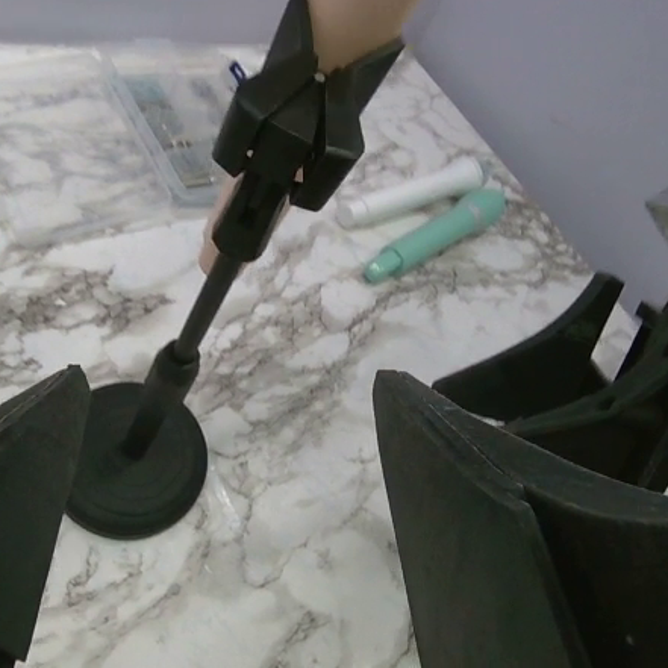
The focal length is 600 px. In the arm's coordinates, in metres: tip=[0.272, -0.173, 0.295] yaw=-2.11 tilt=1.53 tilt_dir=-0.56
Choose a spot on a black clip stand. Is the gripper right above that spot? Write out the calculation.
Black clip stand: at (291, 121)
Spot straight below the gripper: (88, 603)
Gap right in the image ≈ 0.011 m
Gap up in the image ≈ 0.091 m
Image right, in the arm's axes = (cos(yaw), sin(yaw)) = (cos(-2.11), sin(-2.11)) = (-0.513, -0.858)
Image up, in the arm's axes = (-sin(yaw), cos(yaw)) = (0.858, -0.513)
Move = gap right × image right + gap up × image up = 0.011 × (-0.513, -0.858) + 0.091 × (0.858, -0.513) = (0.072, -0.056) m
New position = tip + move = (0.272, -0.173) + (0.072, -0.056) = (0.344, -0.229) m
Distance to move = √(0.072² + (-0.056)²) = 0.091 m
Lined up (within 0.02 m)? 0.091 ≥ 0.02, so no
